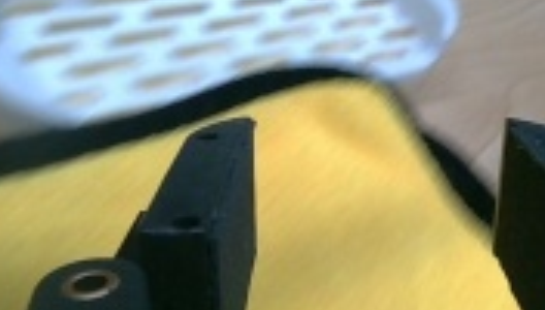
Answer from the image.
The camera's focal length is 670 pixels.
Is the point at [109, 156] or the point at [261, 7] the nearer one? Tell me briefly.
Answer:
The point at [109, 156] sits closer.
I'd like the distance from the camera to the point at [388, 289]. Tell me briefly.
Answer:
That's 6.9 inches.
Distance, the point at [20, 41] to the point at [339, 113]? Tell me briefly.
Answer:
Just about 3.6 inches.
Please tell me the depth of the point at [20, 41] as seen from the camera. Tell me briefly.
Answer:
Somewhere near 7.4 inches.
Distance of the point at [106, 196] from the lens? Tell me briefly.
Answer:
The camera is 6.1 inches from the point at [106, 196].
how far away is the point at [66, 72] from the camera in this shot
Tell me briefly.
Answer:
I'd estimate 7.4 inches.
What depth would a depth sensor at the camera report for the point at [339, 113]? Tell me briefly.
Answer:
The camera is 7.8 inches from the point at [339, 113].
